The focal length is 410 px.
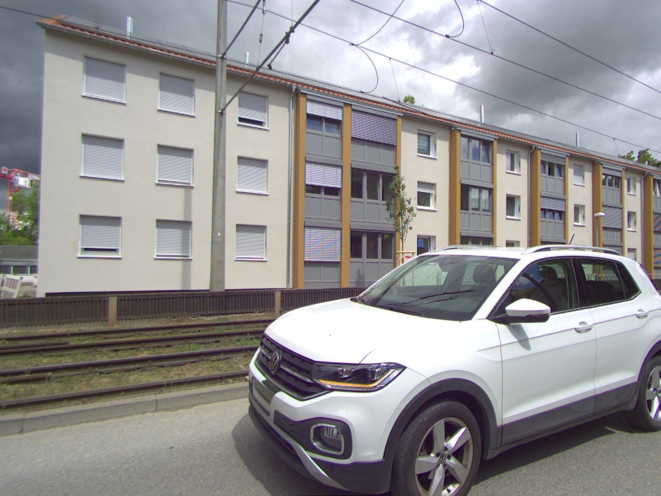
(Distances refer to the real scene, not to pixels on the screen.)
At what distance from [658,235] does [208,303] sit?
3629 cm

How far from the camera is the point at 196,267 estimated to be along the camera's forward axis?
15.6 metres

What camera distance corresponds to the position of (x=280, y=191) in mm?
17335

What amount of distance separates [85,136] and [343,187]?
9.91 metres

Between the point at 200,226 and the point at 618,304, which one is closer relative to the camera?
the point at 618,304

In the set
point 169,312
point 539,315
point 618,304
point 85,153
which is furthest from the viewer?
point 85,153

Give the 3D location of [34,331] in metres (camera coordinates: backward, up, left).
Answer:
(-8.46, -1.64, 6.05)

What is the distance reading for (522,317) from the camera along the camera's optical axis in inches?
104

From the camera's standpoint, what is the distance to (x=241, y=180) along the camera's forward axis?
16.7 metres

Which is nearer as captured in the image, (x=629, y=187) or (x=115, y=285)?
(x=115, y=285)

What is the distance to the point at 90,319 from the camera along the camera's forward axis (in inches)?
364

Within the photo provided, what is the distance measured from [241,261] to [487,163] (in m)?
14.8

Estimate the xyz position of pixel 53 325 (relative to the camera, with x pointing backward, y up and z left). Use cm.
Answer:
(-893, -161, 597)

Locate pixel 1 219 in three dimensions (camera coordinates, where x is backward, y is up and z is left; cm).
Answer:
(-5431, 358, 4293)

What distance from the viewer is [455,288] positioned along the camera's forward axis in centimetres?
440

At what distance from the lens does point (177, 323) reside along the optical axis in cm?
919

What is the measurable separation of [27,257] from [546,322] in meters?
43.9

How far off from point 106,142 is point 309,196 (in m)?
7.72

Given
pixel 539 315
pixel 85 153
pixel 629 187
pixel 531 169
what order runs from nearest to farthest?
pixel 539 315, pixel 85 153, pixel 531 169, pixel 629 187

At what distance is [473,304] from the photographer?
9.17 ft

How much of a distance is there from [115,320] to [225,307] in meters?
2.51

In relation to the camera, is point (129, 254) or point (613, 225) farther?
point (613, 225)

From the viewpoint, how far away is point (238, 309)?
10811 millimetres
